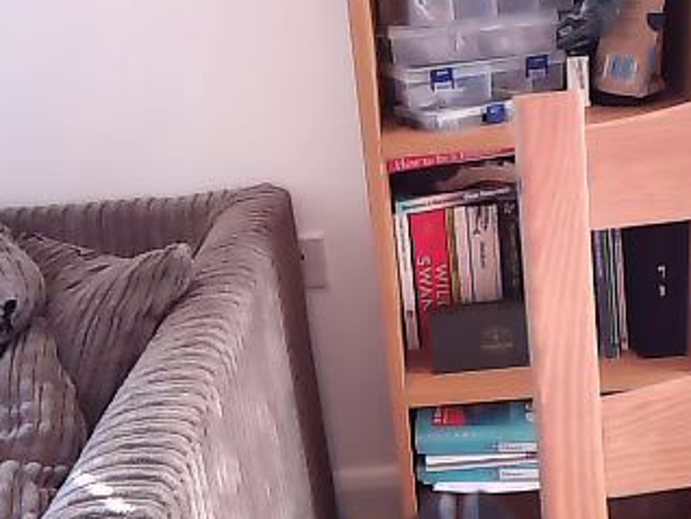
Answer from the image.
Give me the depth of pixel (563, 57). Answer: 1.05 m.
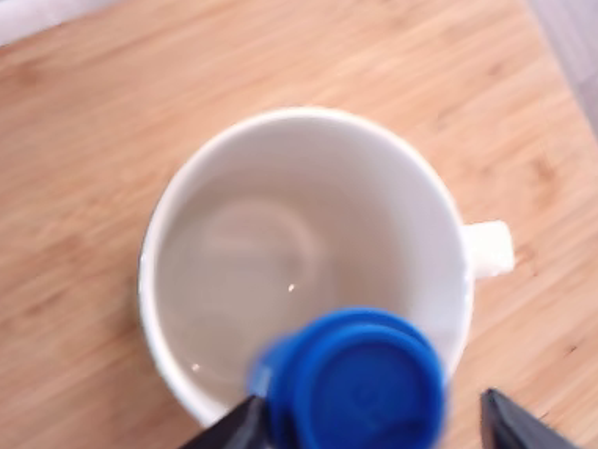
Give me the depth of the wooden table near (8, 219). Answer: 0.22 m.
